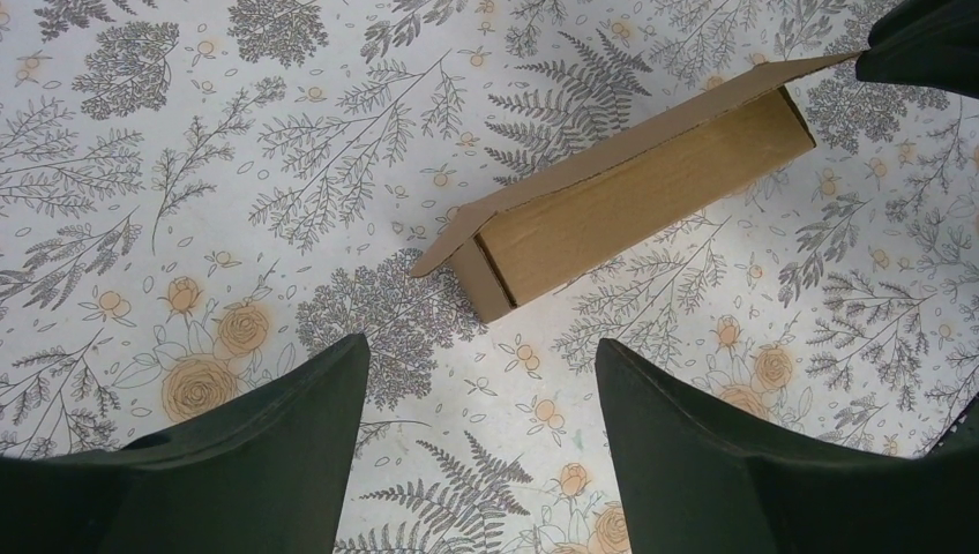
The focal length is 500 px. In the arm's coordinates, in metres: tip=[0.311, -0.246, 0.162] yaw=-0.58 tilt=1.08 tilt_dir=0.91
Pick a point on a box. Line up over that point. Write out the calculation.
Box: pixel (531, 236)
Spot straight below the gripper: (450, 364)
Gap right in the image ~ 0.029 m
Gap up in the image ~ 0.052 m
Image right, in the arm's axes = (cos(yaw), sin(yaw)) = (cos(-0.58), sin(-0.58)) = (0.836, -0.548)
Image up, in the arm's axes = (-sin(yaw), cos(yaw)) = (0.548, 0.836)
Move = gap right * image right + gap up * image up = 0.029 * (0.836, -0.548) + 0.052 * (0.548, 0.836) = (0.053, 0.028) m
Goal = tip + move = (0.311, -0.246) + (0.053, 0.028) = (0.364, -0.218) m
Length of the move = sqrt(0.053**2 + 0.028**2) = 0.060 m
Lined up already (within 0.02 m)? 0.060 >= 0.02, so no
